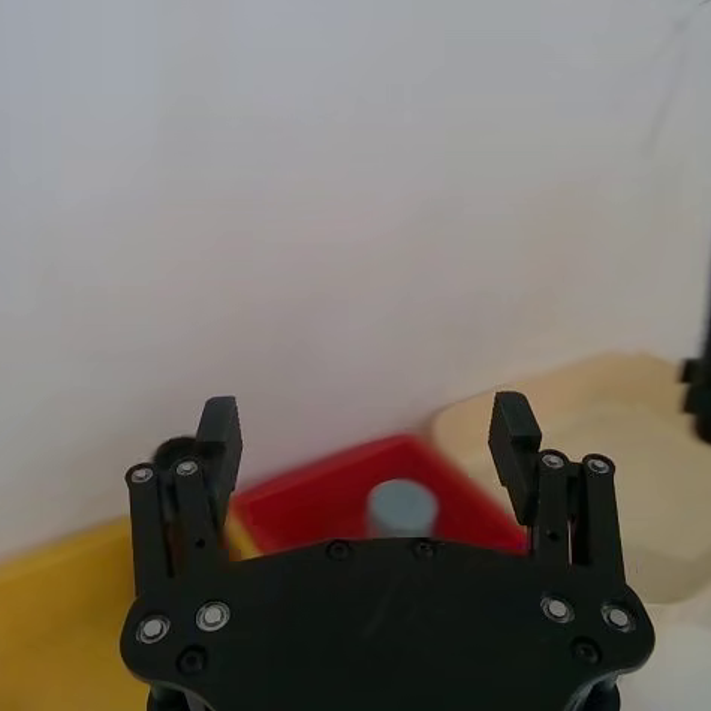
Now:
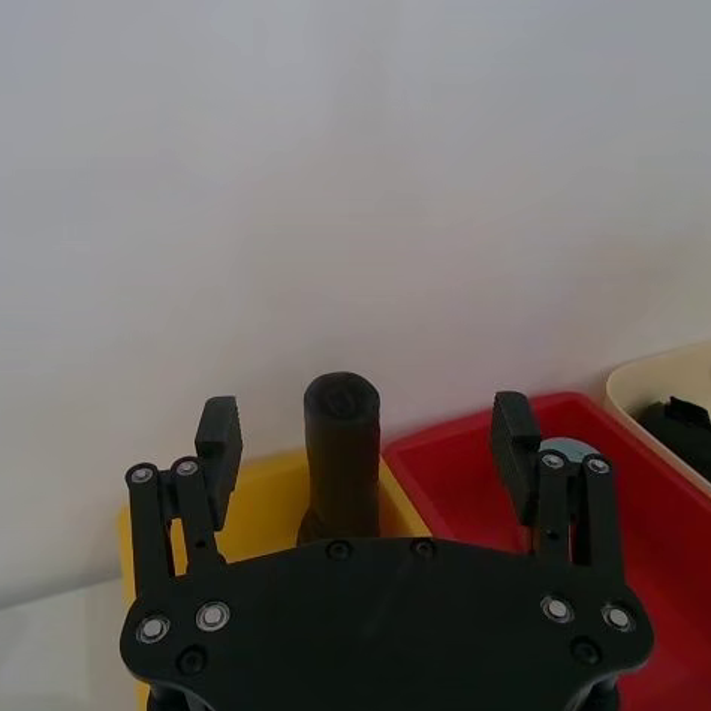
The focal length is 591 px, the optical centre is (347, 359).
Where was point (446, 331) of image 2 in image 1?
[289, 387]
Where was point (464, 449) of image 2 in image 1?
[309, 495]
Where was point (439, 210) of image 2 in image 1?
[279, 279]
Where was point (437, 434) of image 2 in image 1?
[283, 483]
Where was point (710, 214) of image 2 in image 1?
[512, 279]
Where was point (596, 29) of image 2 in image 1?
[413, 127]
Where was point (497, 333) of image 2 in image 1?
[336, 386]
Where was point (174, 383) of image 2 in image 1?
[10, 452]
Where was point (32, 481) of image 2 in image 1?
out of view
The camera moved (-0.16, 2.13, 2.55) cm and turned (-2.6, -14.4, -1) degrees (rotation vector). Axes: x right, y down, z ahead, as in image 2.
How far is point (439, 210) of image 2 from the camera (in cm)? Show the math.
Match in image 1: (279, 279)
Lens distortion: small
With the camera's turn undone = (279, 279) rotated by (2.6, 14.4, 1) degrees = (430, 251)
Parallax in y = 251 − 210 = 41 px
Pixels from centre = 251 − 359 = -108 px
Depth = (focal length × move down − pixels from centre × move ahead) / parallax = (591 × 2.13 − (-108) × 2.55) / 41 = (1258.83 − (-275.4)) / 41 = 1534.23 / 41 = 37.4 cm
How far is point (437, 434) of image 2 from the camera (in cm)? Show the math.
Match in image 1: (283, 483)
Lens distortion: small
With the camera's turn undone = (283, 483) rotated by (2.6, 14.4, 1) degrees = (430, 456)
Parallax in y = 456 − 434 = 22 px
Pixels from centre = 456 − 359 = 97 px
Depth = (focal length × move down − pixels from centre × move ahead) / parallax = (591 × 2.13 − 97 × 2.55) / 22 = (1258.83 − 247.35) / 22 = 1011.48 / 22 = 46.0 cm
